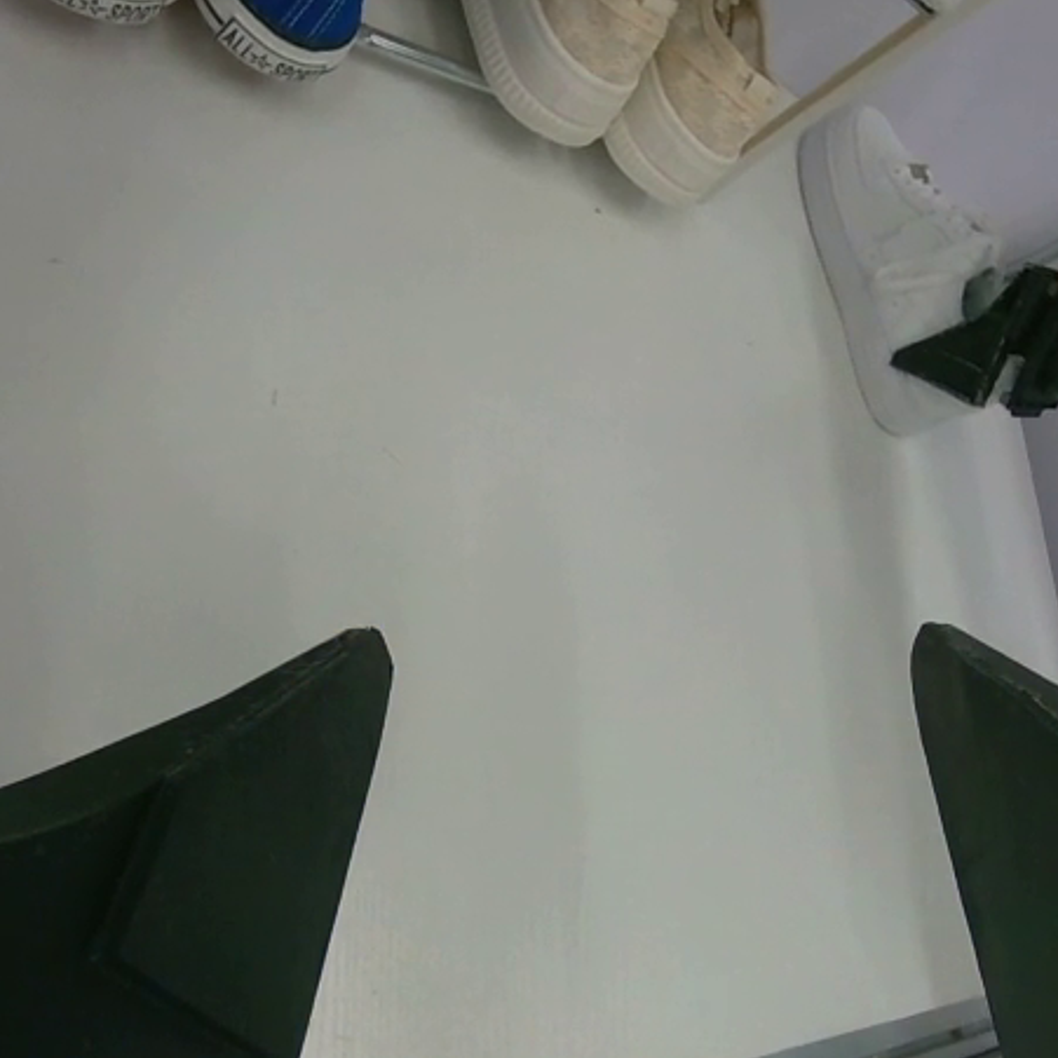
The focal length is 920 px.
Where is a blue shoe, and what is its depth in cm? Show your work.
Pixel: (287, 19)
Opposite edges: (212, 24), (357, 24)
Size in pixels = 357 - 212 = 145 px
Real size ~ 5.5 cm
Distance = focal length * real size / size in pixels = 920 * 5.5 / 145 = 34.9 cm
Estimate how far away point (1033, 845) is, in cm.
10.2
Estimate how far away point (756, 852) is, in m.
0.485
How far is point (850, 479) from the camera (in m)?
0.657
